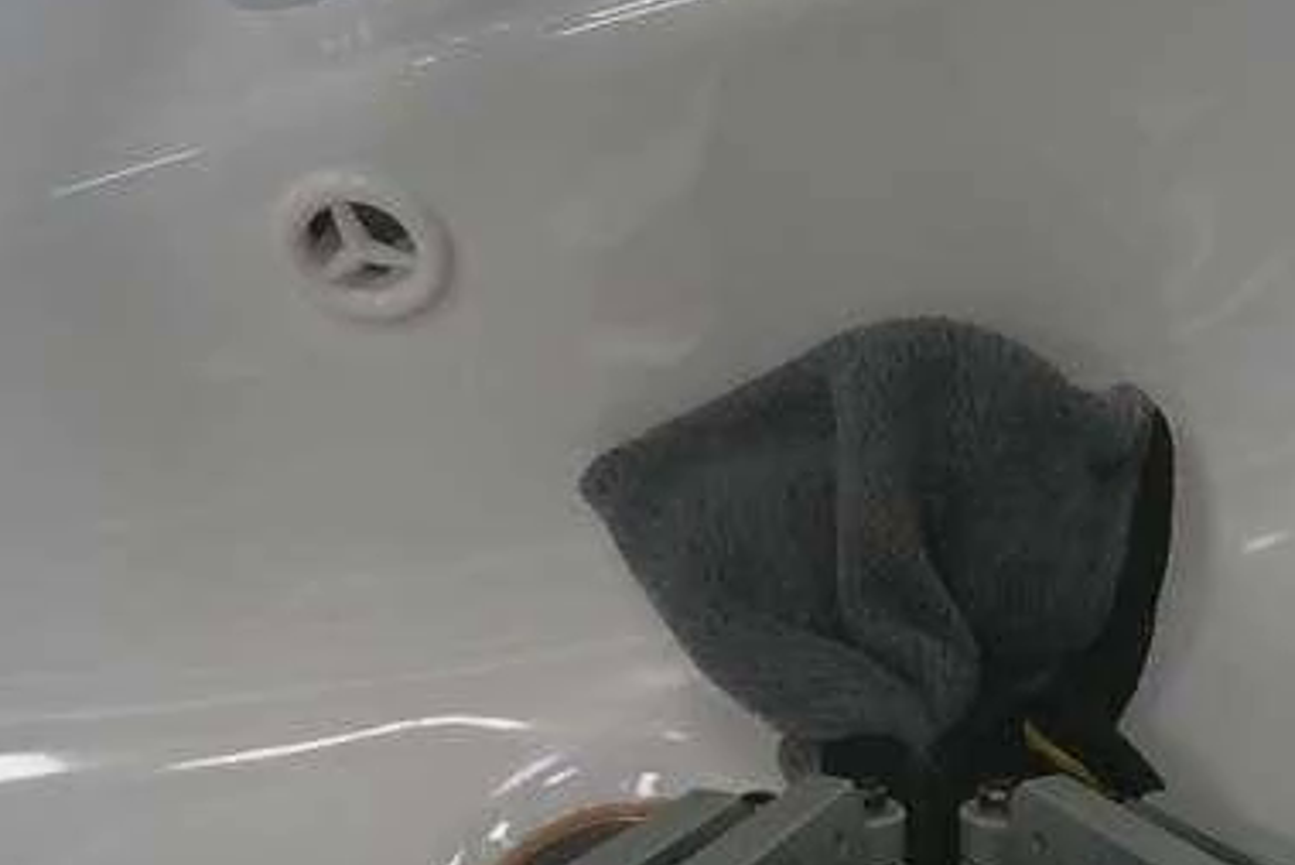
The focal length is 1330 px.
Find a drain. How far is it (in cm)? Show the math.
Pixel: (367, 247)
Edges: (288, 246), (445, 246)
Apparent size = 445 − 288 = 157 px
Physical size ≈ 2.6 cm
Distance = focal length × physical size / apparent size = 1330 × 2.6 / 157 = 22.0 cm
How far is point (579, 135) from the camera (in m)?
0.199
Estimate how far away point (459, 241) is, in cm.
20.8
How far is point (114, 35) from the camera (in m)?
0.226
